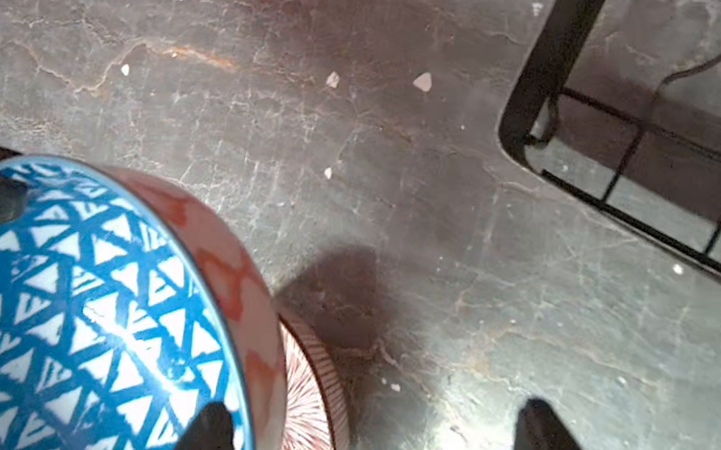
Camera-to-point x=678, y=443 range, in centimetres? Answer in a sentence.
The camera sees point x=678, y=443 at a depth of 24.1 cm.
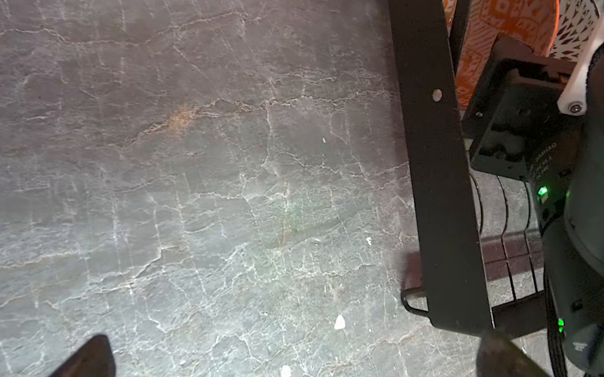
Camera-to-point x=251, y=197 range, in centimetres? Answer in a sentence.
The camera sees point x=251, y=197 at a depth of 25.5 cm.
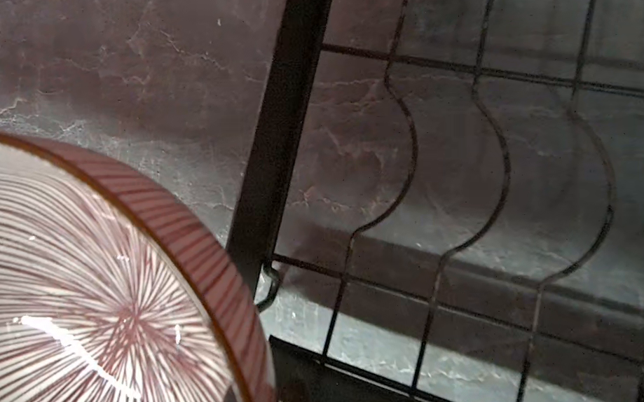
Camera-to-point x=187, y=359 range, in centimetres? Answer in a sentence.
The camera sees point x=187, y=359 at a depth of 13.0 cm.
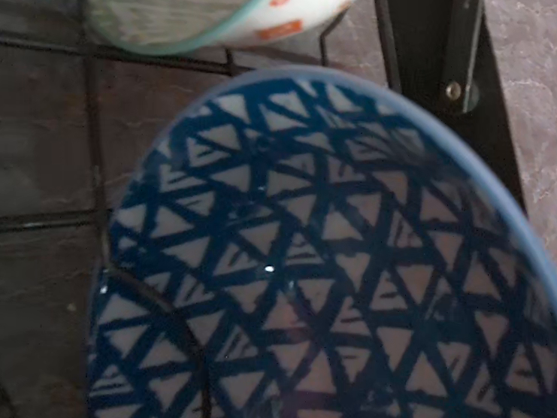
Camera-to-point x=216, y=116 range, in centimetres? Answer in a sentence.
The camera sees point x=216, y=116 at a depth of 10.9 cm.
